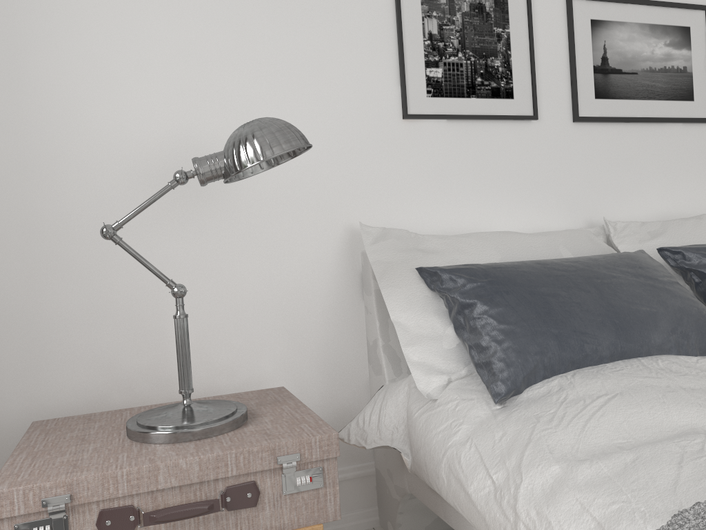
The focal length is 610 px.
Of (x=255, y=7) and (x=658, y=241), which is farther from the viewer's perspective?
(x=658, y=241)

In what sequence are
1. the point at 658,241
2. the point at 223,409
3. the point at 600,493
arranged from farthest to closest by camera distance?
the point at 658,241, the point at 223,409, the point at 600,493

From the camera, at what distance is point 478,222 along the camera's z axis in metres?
2.20

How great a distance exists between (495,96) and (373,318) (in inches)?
36.9

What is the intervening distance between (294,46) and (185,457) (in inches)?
53.0

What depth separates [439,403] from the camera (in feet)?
5.07

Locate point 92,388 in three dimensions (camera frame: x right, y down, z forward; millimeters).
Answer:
(-756, 360, 1777)

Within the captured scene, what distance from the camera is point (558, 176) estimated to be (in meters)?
2.31

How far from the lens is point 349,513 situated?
2023 millimetres

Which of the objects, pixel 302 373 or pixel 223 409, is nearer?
pixel 223 409

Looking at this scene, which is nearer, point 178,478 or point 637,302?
point 178,478

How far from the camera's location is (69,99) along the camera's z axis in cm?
175

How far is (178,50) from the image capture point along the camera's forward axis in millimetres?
1854

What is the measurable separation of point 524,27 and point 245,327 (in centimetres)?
148

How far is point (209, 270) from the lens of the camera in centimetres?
189

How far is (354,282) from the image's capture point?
2042mm

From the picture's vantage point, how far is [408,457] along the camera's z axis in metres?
1.63

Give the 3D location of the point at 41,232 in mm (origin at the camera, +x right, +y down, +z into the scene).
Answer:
(-883, -93, 1731)

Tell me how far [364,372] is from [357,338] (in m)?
0.12

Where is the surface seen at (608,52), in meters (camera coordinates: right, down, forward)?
(1.00, -0.83, 2.38)

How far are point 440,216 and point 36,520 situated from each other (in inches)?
59.4

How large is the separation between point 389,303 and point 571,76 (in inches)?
48.9

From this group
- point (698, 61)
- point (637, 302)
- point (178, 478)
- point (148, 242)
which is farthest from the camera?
point (698, 61)
